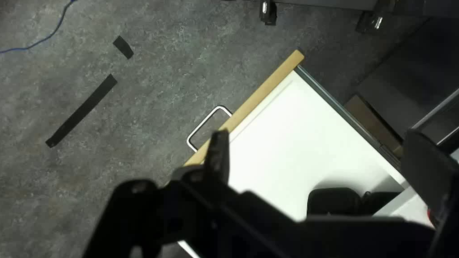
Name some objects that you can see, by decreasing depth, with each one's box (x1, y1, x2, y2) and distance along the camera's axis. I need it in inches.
- black tape strip: [45, 74, 117, 148], 58.4 in
- black tape strip: [113, 36, 134, 59], 56.6 in

